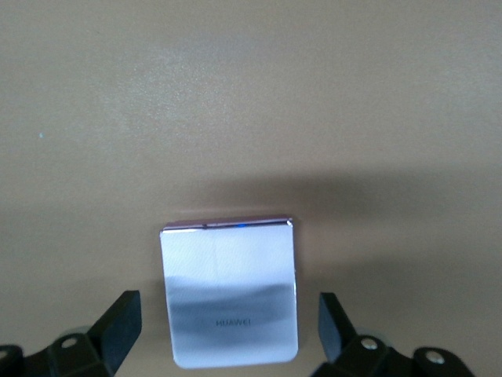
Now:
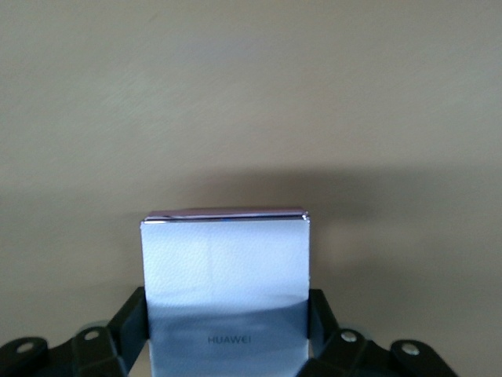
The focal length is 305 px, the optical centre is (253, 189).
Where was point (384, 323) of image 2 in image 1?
[444, 266]
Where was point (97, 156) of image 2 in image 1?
[168, 115]
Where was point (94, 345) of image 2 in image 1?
on the gripper
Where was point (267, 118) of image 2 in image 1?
[327, 72]
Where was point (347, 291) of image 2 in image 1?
[407, 236]
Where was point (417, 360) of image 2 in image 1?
on the gripper
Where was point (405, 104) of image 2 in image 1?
[460, 51]
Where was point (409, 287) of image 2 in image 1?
[468, 230]
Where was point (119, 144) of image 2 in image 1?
[189, 103]
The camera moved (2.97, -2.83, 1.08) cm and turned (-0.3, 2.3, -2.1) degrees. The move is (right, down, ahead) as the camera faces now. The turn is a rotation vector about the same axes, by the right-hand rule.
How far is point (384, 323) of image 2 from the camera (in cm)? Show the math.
In image 1: (444, 266)
Lens distortion: small
Without the rotation = (444, 266) rotated by (0.3, -2.3, 2.1) degrees = (424, 269)
Parallax in y = 269 - 323 = -54 px
Pixels from centre = 269 - 189 = 80 px
Depth = (focal length * move down - pixels from centre * move ahead) / parallax = (305 * (-2.83) - 80 * 1.08) / (-54) = (-863.15 - 86.4) / (-54) = -949.55 / (-54) = 17.6 cm
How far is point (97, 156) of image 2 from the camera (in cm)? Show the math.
In image 1: (168, 115)
Lens distortion: small
Without the rotation = (168, 115) rotated by (0.3, -2.3, 2.1) degrees = (157, 109)
Parallax in x = 157 - 97 = 60 px
Pixels from centre = 157 - 253 = -96 px
Depth = (focal length * move right - pixels from centre * move ahead) / parallax = (305 * 2.97 - (-96) * 1.08) / 60 = (905.85 - (-103.68)) / 60 = 1009.53 / 60 = 16.8 cm
